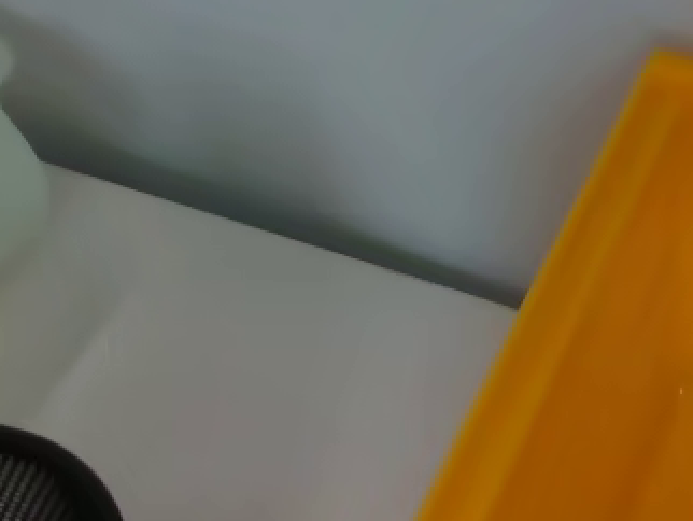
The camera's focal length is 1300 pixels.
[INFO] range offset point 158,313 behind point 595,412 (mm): 121
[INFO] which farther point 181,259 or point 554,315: point 181,259
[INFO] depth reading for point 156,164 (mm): 477
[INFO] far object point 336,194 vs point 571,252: point 336,194
